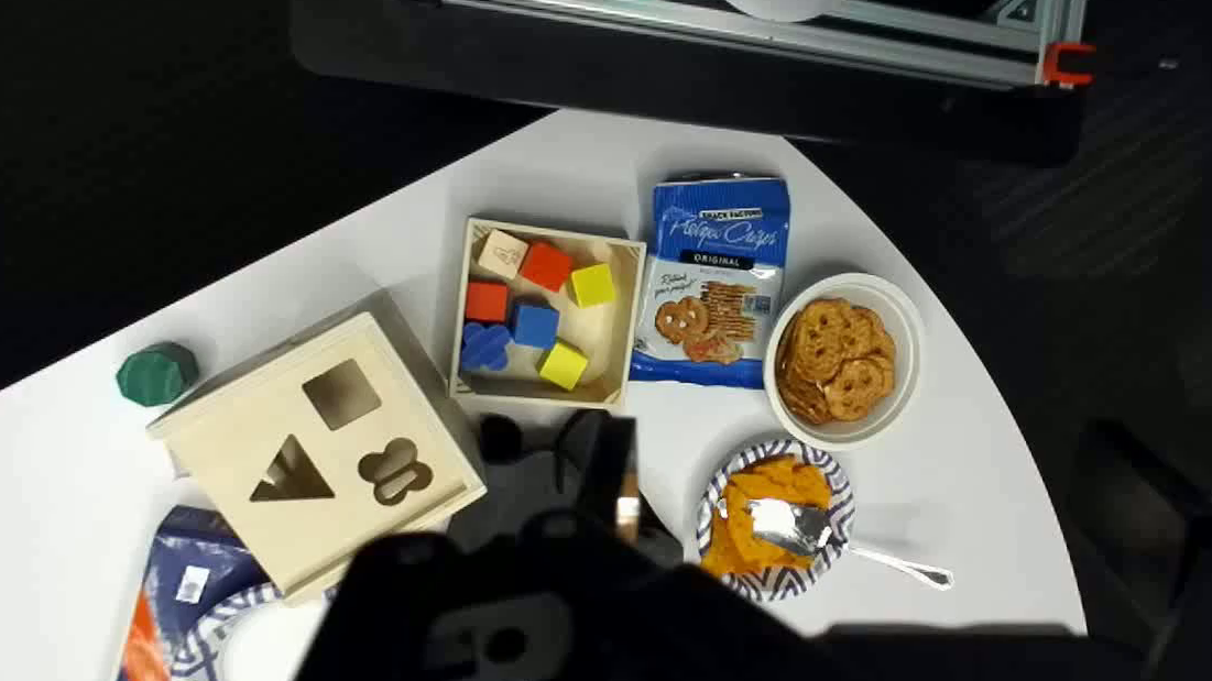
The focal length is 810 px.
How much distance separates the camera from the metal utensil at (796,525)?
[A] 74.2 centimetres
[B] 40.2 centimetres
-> [A] 74.2 centimetres
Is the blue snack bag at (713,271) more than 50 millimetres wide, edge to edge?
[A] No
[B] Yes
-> [B] Yes
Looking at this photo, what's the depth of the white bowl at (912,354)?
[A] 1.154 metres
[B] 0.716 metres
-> [B] 0.716 metres
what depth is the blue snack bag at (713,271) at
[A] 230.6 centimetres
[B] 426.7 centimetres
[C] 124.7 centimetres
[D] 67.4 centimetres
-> [D] 67.4 centimetres
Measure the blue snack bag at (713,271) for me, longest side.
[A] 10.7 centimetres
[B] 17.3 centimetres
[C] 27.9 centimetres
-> [B] 17.3 centimetres
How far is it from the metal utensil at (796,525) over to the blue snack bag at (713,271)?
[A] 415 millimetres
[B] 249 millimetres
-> [B] 249 millimetres
